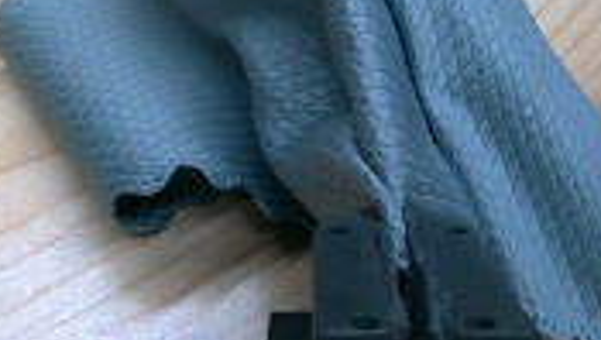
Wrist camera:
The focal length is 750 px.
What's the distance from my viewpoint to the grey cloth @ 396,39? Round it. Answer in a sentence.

The depth of the grey cloth @ 396,39 is 12 cm.

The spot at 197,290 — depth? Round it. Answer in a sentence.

Looking through the camera, the spot at 197,290 is about 14 cm away.

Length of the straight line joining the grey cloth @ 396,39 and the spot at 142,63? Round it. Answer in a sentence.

The distance of the grey cloth @ 396,39 from the spot at 142,63 is about 6 cm.

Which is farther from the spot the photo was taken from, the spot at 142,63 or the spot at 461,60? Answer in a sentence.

Between the spot at 142,63 and the spot at 461,60, the more distant from the lens is the spot at 142,63.

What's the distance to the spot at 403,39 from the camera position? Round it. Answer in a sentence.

The range from the camera to the spot at 403,39 is 12 cm.

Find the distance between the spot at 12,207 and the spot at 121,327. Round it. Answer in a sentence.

The distance separating the spot at 12,207 and the spot at 121,327 is roughly 3 cm.

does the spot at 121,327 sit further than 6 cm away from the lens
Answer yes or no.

Yes.

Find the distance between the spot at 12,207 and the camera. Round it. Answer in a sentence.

Measured from the camera, the spot at 12,207 is 15 cm away.

